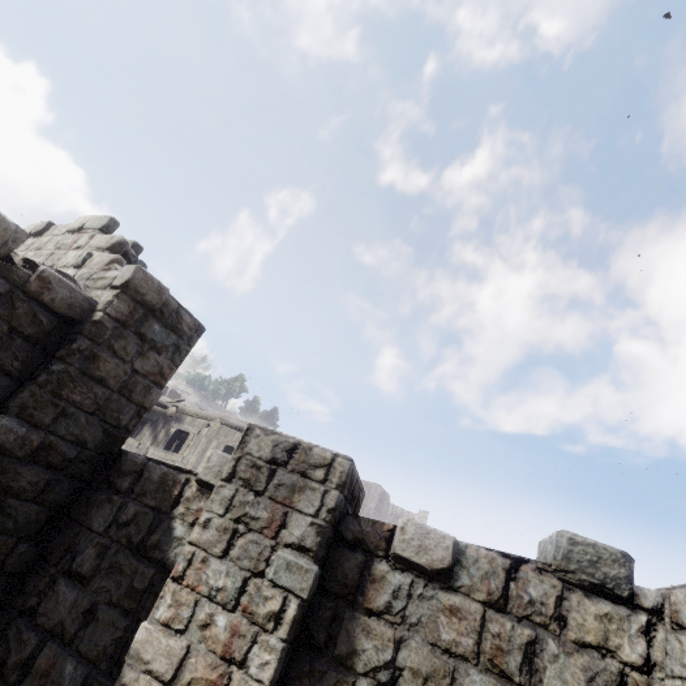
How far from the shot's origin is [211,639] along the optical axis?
349cm

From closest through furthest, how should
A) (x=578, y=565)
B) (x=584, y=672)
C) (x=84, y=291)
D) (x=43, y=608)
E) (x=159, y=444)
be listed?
(x=584, y=672) < (x=578, y=565) < (x=43, y=608) < (x=84, y=291) < (x=159, y=444)

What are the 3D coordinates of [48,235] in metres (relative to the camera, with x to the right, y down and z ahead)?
(-5.67, -2.03, 8.35)

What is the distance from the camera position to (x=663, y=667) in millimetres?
3185

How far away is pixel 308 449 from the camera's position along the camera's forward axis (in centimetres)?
436

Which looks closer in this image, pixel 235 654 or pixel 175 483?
pixel 235 654

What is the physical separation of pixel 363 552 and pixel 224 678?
155cm

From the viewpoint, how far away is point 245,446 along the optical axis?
4.49 metres

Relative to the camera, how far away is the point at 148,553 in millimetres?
4402

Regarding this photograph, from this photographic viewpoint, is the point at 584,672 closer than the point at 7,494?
Yes

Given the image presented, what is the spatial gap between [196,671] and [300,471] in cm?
185

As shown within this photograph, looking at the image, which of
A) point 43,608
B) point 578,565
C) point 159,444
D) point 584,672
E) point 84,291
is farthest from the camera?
point 159,444

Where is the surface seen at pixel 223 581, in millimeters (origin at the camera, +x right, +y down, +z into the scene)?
(-1096, 2208, 3746)

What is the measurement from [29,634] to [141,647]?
156 centimetres

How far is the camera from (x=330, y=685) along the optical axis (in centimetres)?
348

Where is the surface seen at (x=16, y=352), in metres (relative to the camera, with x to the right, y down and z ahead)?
(-3.54, 0.13, 4.63)

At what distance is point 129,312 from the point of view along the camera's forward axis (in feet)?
17.5

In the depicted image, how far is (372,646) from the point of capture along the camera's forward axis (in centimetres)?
359

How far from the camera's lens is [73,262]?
706 centimetres

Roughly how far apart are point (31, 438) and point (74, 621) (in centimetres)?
192

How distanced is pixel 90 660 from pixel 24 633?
85cm

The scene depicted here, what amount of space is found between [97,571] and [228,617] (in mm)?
1810
